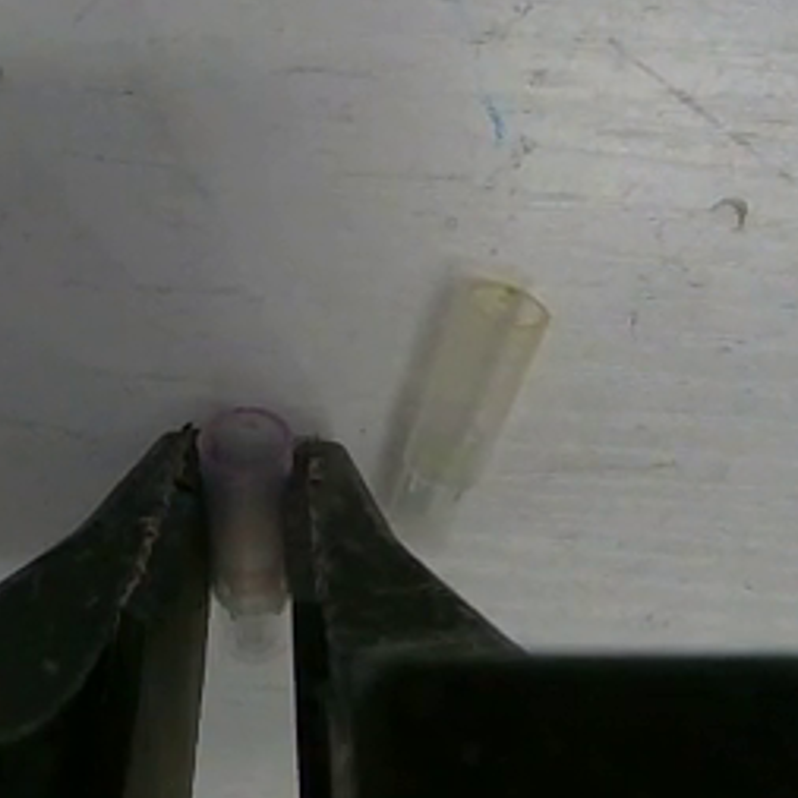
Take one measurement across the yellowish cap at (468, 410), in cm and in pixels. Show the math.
True size ≈ 1.2 cm
Endpoints: (414, 386), (504, 426)
Apparent size = sqrt((504 - 414)^2 + (426 - 386)^2) = 98 px
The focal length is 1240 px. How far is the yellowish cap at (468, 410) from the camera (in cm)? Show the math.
Distance from the camera = focal length * true size / apparent size = 1240 * 1.2 / 98 = 15.2 cm
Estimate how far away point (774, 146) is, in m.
0.13
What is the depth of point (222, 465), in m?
0.15
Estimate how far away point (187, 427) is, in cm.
14.8
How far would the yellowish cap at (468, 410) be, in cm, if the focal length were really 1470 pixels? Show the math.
Distance from the camera = focal length * true size / apparent size = 1470 * 1.2 / 98 = 18.0 cm
